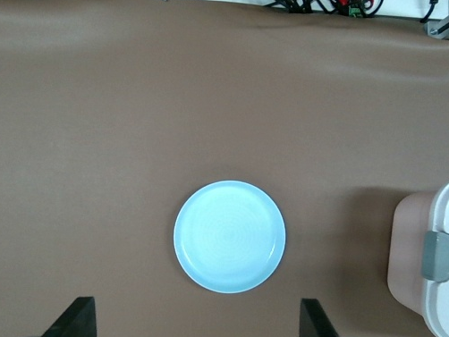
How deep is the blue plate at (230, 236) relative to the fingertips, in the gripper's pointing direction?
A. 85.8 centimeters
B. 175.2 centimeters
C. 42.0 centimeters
C
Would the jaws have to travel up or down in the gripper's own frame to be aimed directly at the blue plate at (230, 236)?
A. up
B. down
B
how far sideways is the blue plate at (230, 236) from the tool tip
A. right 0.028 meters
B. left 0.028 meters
A
